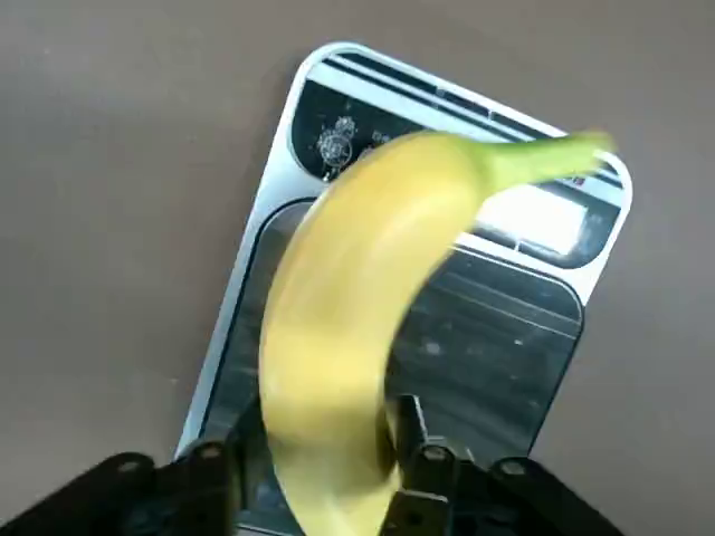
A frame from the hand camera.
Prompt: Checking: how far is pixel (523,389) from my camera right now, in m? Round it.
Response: 0.19 m.

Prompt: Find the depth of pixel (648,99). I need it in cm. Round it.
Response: 19 cm.

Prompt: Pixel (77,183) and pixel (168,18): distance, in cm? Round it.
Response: 7 cm.

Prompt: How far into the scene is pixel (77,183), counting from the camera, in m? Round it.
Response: 0.17 m.

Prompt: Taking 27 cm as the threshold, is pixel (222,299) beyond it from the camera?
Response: No.

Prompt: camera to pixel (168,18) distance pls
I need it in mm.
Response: 163 mm.

